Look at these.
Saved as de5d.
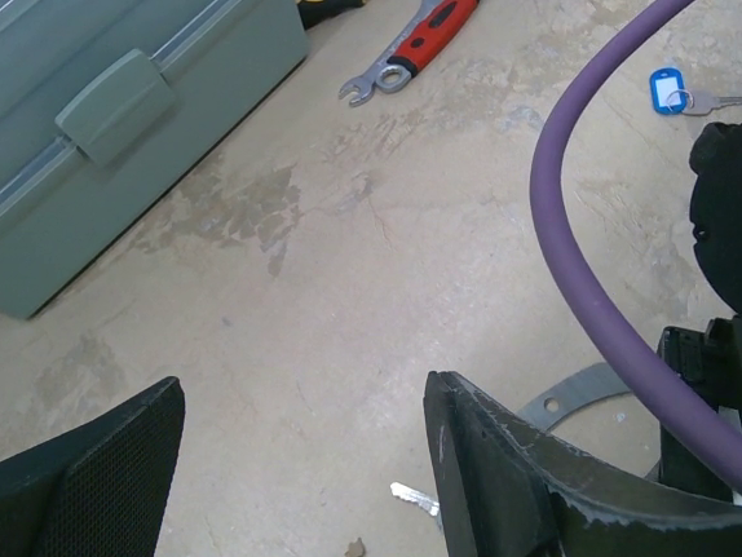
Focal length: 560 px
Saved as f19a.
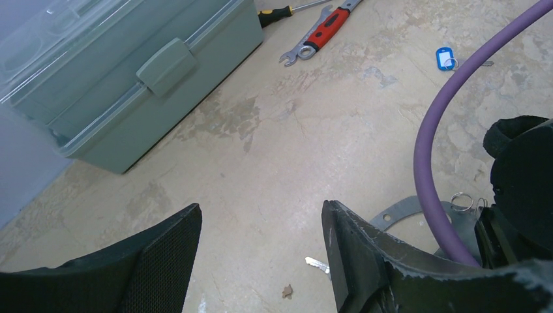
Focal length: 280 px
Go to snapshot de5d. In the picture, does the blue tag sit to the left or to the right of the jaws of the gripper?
Right.
